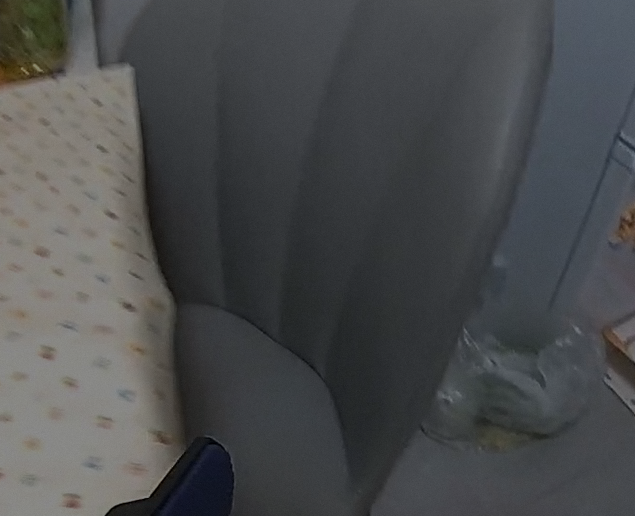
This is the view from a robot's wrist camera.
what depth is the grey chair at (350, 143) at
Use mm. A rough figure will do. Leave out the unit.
532
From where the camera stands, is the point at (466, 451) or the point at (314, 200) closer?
point at (314, 200)
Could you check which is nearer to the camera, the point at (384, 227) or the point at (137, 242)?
point at (137, 242)
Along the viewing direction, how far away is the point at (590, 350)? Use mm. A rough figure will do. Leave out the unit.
880
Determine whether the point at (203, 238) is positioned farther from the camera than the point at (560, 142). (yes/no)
no
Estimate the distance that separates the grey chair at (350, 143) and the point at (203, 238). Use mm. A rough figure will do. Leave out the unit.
236
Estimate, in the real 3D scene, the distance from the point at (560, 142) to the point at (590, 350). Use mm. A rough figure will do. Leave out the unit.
371
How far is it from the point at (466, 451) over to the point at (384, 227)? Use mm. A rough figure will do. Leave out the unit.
715
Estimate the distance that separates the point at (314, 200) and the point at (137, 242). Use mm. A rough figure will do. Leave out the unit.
241
